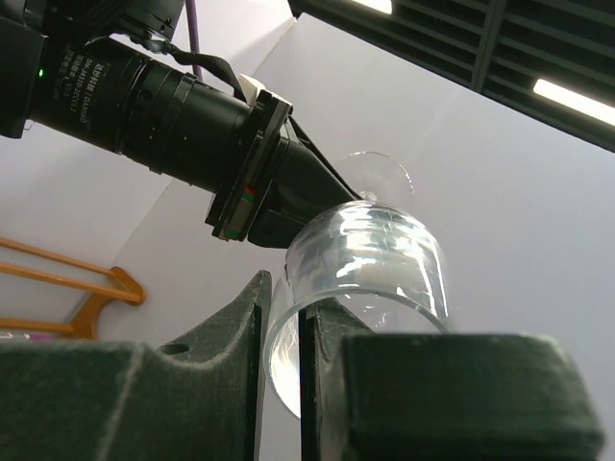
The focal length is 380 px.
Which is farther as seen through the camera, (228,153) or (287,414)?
(287,414)

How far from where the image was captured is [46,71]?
0.17 meters

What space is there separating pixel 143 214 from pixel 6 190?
0.840ft

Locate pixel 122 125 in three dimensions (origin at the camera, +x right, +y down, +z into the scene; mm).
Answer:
(-94, -55, 189)

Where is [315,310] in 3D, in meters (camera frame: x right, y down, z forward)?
(0.002, 0.020, 0.099)

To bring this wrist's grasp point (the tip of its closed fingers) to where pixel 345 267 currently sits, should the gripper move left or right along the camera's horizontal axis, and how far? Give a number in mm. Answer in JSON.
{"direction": "right", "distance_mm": 20}

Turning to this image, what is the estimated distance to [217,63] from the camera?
0.744 ft

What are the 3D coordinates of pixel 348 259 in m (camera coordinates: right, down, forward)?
(0.014, 0.009, 0.128)

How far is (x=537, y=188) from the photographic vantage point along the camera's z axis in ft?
2.05

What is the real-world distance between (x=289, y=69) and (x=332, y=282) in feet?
2.51

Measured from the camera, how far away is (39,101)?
0.577ft

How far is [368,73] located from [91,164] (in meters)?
0.54

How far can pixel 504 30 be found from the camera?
6.279 ft

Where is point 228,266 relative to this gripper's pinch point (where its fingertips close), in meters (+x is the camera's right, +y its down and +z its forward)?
(-0.144, 0.045, 0.570)

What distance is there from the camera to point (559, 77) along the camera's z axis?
1.95m

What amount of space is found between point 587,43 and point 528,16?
287mm

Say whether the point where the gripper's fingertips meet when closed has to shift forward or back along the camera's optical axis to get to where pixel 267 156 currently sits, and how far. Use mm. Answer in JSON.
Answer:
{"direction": "forward", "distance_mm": 40}

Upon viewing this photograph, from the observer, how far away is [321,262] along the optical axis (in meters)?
0.13

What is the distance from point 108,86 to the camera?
0.599 feet

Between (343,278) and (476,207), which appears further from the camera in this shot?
(476,207)

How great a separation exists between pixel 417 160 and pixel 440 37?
1895mm

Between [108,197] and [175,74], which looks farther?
[108,197]

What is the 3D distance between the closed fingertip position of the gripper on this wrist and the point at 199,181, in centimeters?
9.4

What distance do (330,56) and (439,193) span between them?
0.37 meters

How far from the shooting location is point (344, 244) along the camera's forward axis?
0.449ft

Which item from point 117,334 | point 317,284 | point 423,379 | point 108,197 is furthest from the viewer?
point 117,334

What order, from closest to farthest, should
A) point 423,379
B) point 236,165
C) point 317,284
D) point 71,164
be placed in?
point 423,379 < point 317,284 < point 236,165 < point 71,164
